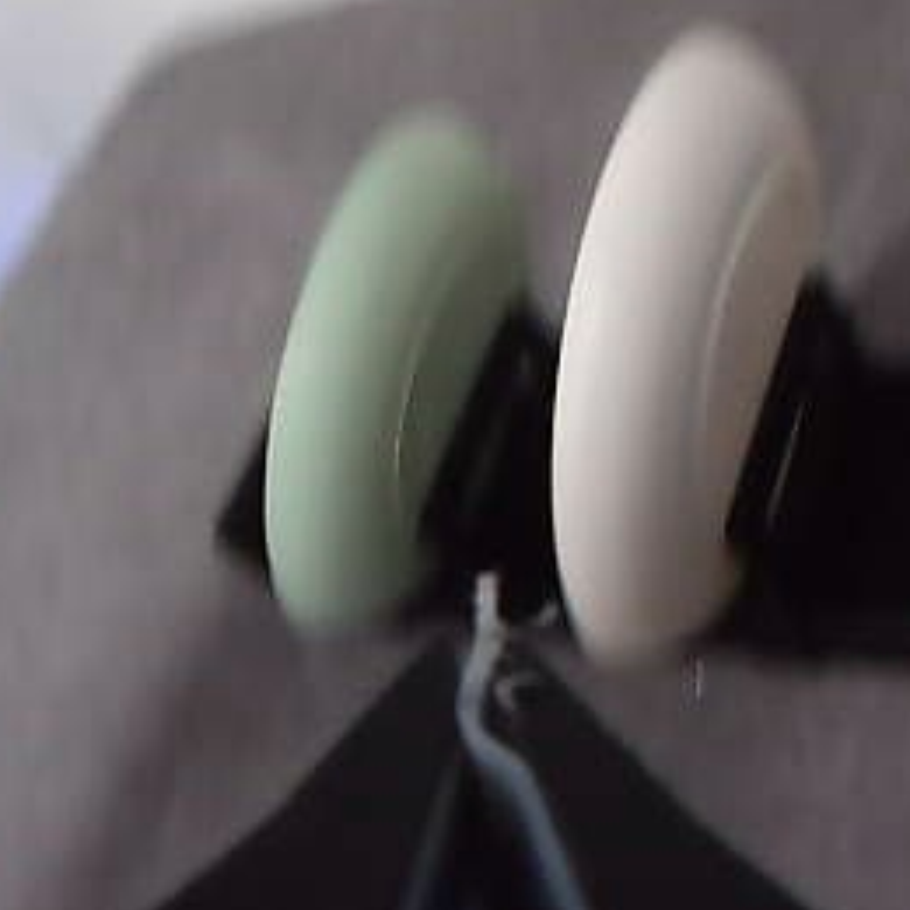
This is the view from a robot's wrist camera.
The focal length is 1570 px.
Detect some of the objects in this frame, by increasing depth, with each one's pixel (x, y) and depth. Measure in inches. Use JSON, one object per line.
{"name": "white plate", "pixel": [701, 236], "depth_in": 16.7}
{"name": "green plate", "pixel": [418, 260], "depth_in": 20.5}

